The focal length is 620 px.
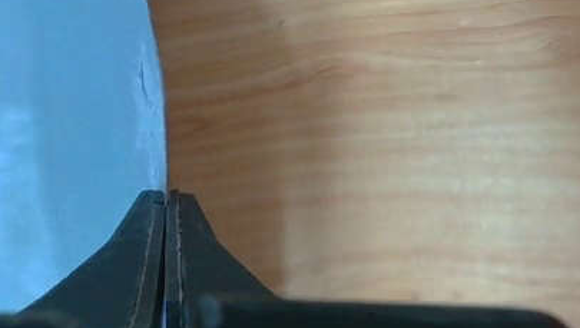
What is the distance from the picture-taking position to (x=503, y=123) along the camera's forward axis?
185 millimetres

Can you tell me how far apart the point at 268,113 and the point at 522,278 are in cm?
8.6

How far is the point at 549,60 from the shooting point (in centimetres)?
18.0

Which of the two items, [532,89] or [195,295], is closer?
[195,295]

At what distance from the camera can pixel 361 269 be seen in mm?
197

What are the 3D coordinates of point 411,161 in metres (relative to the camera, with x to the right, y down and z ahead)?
(0.034, -0.001, 0.189)

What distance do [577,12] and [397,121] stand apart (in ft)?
0.174

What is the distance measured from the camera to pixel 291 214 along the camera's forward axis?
0.196 m

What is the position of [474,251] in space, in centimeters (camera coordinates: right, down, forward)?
(5.1, 2.5, 19.2)

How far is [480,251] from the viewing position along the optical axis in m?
0.192

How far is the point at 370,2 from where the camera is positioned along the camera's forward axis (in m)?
0.182

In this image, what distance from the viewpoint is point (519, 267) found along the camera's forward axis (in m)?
0.192

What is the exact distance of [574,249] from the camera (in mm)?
189

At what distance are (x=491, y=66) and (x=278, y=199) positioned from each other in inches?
2.79

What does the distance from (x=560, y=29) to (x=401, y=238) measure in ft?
0.233

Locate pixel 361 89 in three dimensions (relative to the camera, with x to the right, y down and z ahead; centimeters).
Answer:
(2.0, -2.2, 18.7)

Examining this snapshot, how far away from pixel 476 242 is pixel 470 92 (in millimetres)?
43

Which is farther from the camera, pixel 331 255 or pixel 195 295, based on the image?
pixel 331 255

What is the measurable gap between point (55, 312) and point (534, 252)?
0.491 ft

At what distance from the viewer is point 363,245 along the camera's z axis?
19.5 cm
